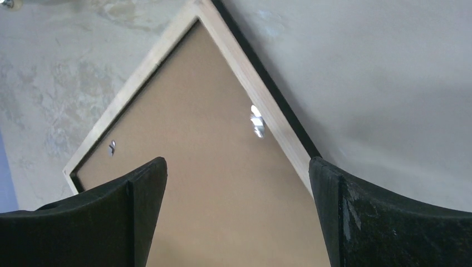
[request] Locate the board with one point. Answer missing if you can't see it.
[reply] (195, 128)
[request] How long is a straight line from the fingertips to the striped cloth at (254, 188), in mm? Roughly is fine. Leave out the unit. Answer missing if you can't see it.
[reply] missing
